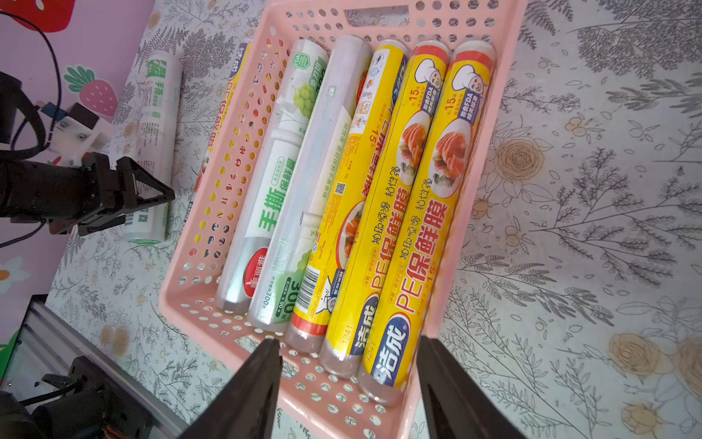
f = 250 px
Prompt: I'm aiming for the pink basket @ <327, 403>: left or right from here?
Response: left

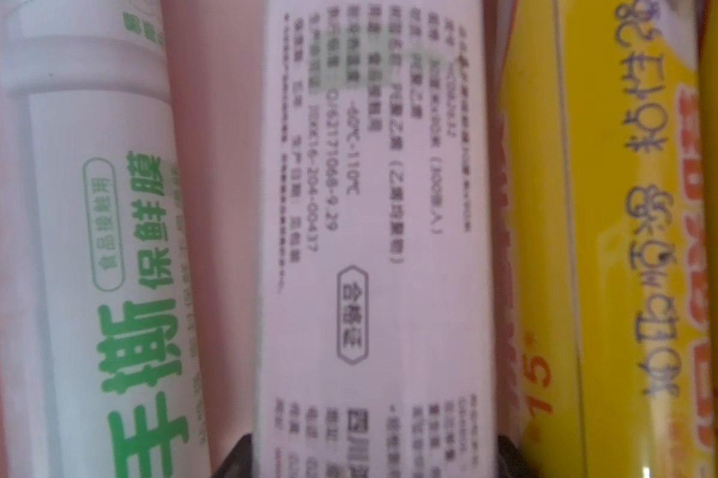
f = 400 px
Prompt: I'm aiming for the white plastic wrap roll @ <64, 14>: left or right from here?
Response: left

